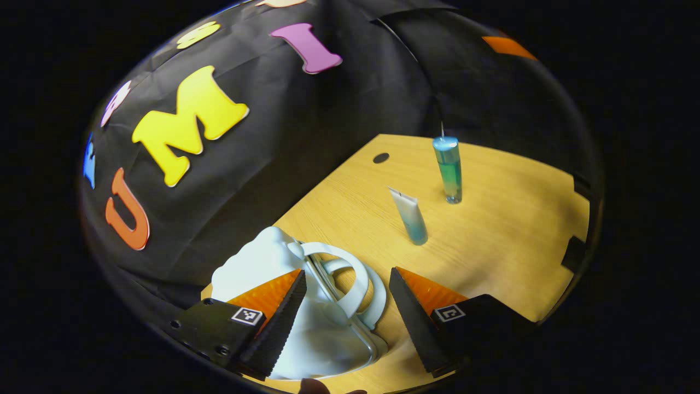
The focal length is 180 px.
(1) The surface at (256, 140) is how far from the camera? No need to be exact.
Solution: 0.37 m
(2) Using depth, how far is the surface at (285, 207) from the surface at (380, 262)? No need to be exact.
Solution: 0.35 m
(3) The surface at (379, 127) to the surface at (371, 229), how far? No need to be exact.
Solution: 0.43 m
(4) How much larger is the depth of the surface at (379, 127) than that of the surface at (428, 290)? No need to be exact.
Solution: 0.46 m
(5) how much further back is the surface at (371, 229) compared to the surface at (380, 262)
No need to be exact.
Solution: 0.06 m
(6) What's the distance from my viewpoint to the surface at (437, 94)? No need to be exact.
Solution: 0.50 m
